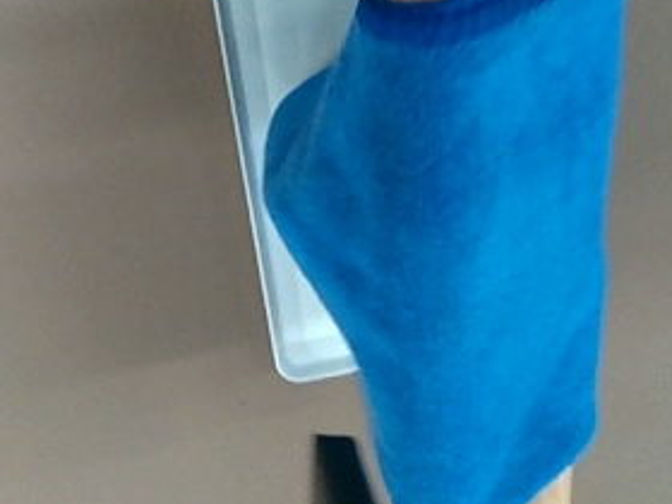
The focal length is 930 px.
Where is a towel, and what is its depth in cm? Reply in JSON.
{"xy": [435, 186], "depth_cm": 19.6}
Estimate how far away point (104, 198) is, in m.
0.34
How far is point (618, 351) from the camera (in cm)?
39.0
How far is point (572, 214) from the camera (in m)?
0.22
